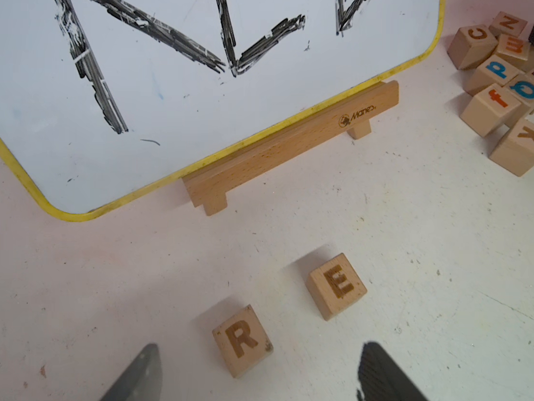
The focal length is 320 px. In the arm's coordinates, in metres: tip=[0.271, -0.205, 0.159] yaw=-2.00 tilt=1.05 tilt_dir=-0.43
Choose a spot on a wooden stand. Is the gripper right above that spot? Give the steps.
Wooden stand: pixel (347, 117)
Spot straight below the gripper: (261, 388)
Gap right in the picture: about 0.070 m
Gap up in the picture: about 0.169 m
Picture right, in the arm's axes = (cos(yaw), sin(yaw)) = (cos(-2.00), sin(-2.00)) = (-0.416, -0.909)
Picture up, in the arm's axes = (-sin(yaw), cos(yaw)) = (0.909, -0.416)
Move = gap right * picture right + gap up * picture up = 0.070 * (-0.416, -0.909) + 0.169 * (0.909, -0.416) = (0.125, -0.134) m
Goal = tip + move = (0.271, -0.205) + (0.125, -0.134) = (0.396, -0.339) m
Distance to move = sqrt(0.125^2 + (-0.134)^2) = 0.183 m
Lined up (within 0.02 m)? 0.183 >= 0.02, so no
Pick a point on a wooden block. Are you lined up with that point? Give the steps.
Wooden block: pixel (241, 337)
Spot straight below the gripper: (261, 388)
Gap right in the picture: about -0.013 m
Gap up in the picture: about 0.025 m
Picture right, in the arm's axes = (cos(yaw), sin(yaw)) = (cos(-2.00), sin(-2.00)) = (-0.416, -0.909)
Picture up, in the arm's axes = (-sin(yaw), cos(yaw)) = (0.909, -0.416)
Move = gap right * picture right + gap up * picture up = -0.013 * (-0.416, -0.909) + 0.025 * (0.909, -0.416) = (0.028, 0.001) m
Goal = tip + move = (0.271, -0.205) + (0.028, 0.001) = (0.299, -0.204) m
Distance to move = sqrt(0.028^2 + 0.001^2) = 0.028 m
Lined up (within 0.02 m)? 0.028 >= 0.02, so no
